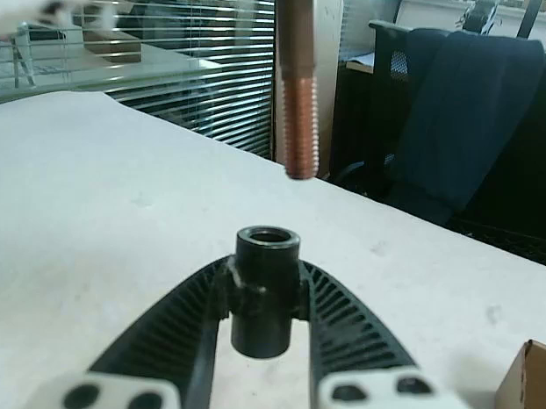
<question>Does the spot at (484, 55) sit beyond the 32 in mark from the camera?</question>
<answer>No</answer>
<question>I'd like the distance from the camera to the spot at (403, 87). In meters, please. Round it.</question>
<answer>~0.52 m</answer>
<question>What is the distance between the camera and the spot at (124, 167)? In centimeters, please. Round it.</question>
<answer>~46 cm</answer>
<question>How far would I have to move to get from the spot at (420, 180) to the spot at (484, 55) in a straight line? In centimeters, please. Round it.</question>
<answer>~14 cm</answer>
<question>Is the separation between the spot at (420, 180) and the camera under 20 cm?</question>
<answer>No</answer>
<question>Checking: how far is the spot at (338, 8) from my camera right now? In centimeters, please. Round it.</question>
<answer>~119 cm</answer>
